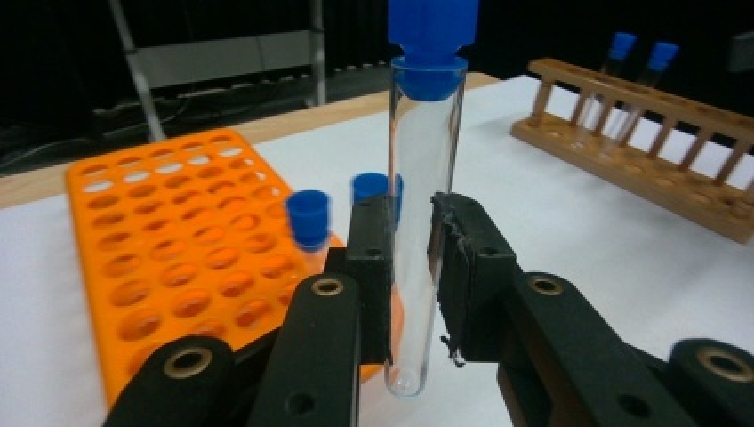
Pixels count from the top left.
The width across the blue cap @ (306, 203) works out to 1.3 cm.
Between the seated blue-capped tube @ (431, 24) and the blue cap @ (306, 203), the one closer to the camera is the seated blue-capped tube.
Measured along its longest side, the blue cap @ (306, 203) is about 2.2 cm.
The depth at the wooden rack is 35.1 cm.
